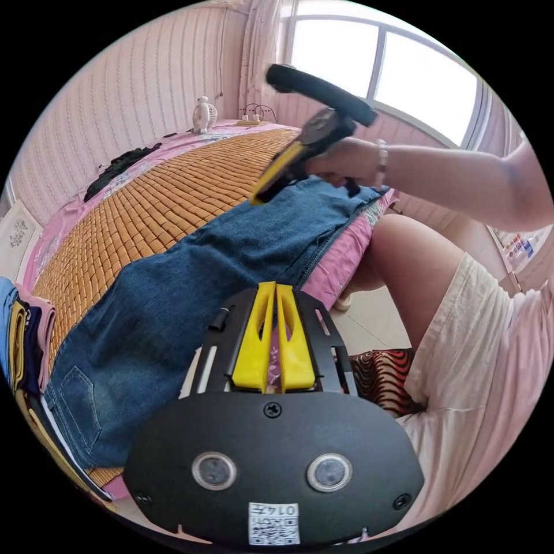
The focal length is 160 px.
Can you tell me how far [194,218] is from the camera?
1.210ft

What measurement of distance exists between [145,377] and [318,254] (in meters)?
0.369

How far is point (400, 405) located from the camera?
0.191 m

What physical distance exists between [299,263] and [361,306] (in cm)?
93.6

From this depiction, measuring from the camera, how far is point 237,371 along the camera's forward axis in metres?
0.064

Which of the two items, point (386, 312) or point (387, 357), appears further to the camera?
point (386, 312)

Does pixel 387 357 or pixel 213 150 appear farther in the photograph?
pixel 213 150

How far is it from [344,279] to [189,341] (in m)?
0.332

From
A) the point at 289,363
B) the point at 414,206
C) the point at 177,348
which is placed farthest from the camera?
the point at 414,206

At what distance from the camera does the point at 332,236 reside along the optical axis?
1.124 feet

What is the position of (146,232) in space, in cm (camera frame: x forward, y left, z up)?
(33.9, 35.7, 13.6)

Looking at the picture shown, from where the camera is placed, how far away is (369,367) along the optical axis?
268 millimetres

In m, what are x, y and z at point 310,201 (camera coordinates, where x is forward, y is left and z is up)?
(0.412, -0.088, 0.225)

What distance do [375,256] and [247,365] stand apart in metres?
0.473

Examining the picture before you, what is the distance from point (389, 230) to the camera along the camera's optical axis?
14.48 inches

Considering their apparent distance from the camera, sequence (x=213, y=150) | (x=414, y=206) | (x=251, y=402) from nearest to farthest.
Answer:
(x=251, y=402)
(x=213, y=150)
(x=414, y=206)

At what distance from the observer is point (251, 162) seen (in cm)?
56.6

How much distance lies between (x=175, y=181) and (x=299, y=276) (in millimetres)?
612

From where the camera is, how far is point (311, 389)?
0.061m

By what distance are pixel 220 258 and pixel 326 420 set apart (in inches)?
11.49

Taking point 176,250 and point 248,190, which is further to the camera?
point 248,190

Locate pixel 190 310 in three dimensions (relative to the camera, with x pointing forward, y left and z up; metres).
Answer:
(0.234, 0.139, -0.043)

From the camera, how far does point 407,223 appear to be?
0.338 metres
